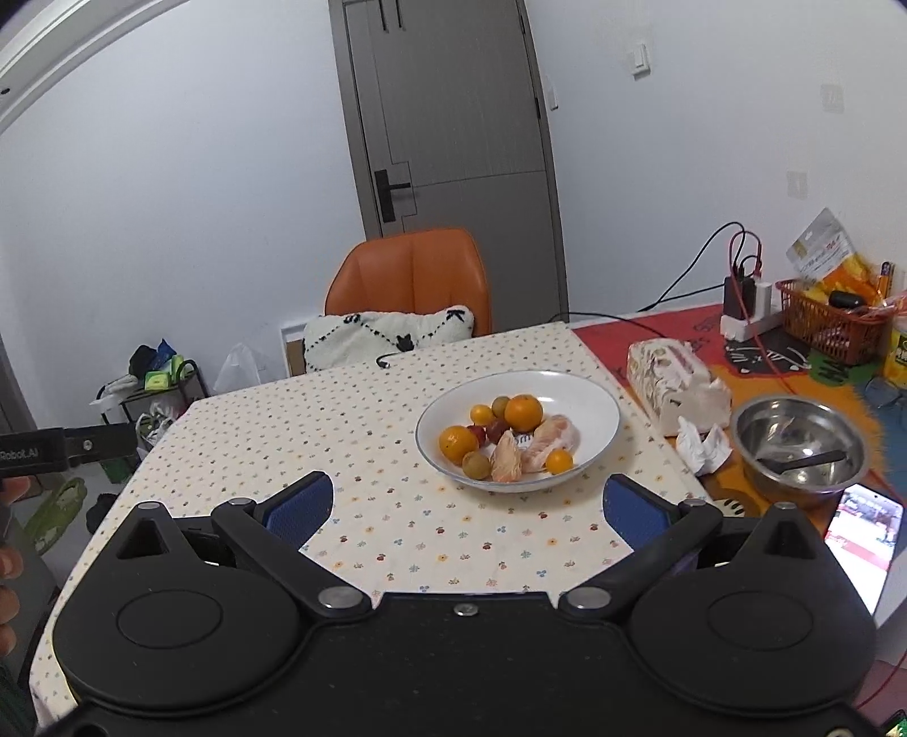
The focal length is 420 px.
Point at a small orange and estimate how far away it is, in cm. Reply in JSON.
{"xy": [559, 461], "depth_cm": 35.9}
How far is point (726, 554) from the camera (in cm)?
7.5
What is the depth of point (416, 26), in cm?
138.1
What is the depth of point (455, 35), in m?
1.425
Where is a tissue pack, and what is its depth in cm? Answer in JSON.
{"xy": [672, 385], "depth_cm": 39.1}
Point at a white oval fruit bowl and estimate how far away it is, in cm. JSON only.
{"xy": [568, 395], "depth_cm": 46.4}
